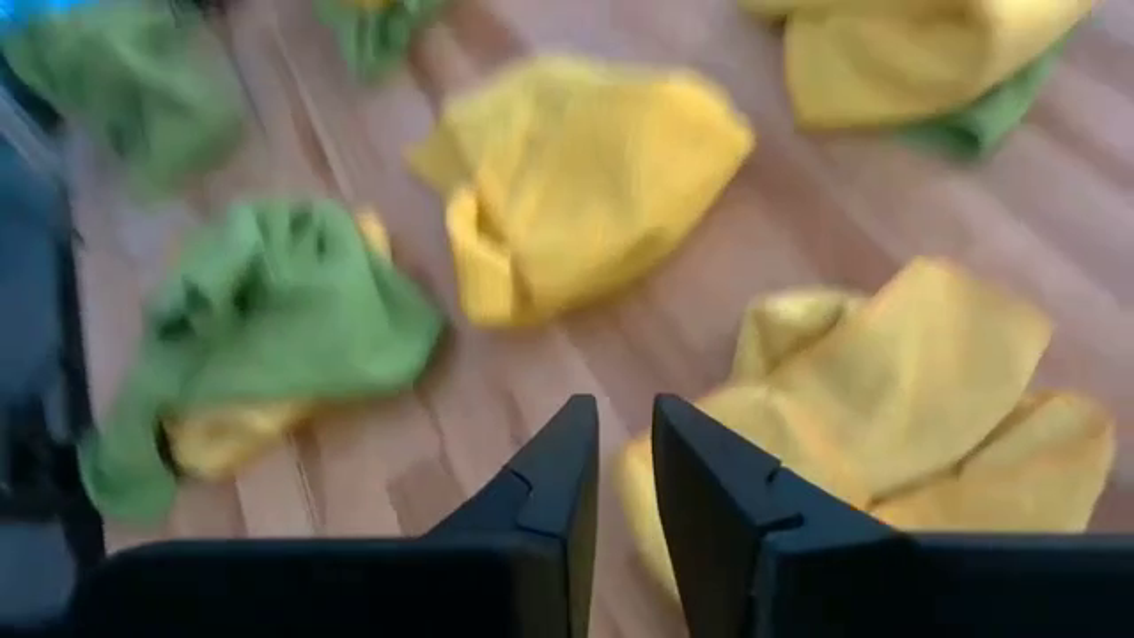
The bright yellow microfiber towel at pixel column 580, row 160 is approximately 0.17 m in width.
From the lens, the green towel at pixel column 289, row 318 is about 0.32 m away.
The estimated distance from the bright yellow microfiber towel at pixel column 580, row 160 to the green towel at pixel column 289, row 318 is 0.19 m.
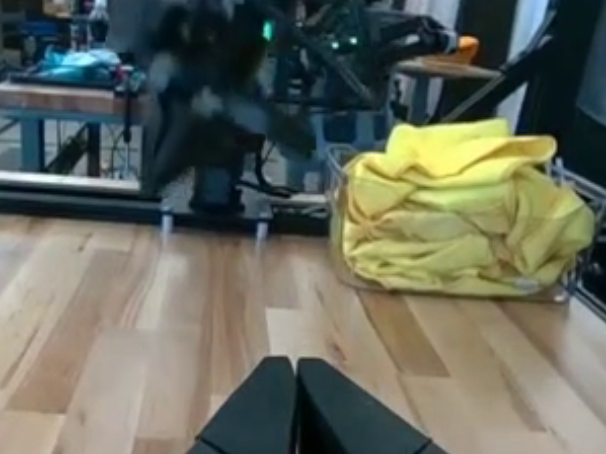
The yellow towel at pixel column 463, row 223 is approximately 0.22 m in width.
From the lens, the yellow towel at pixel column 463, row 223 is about 0.60 m away.
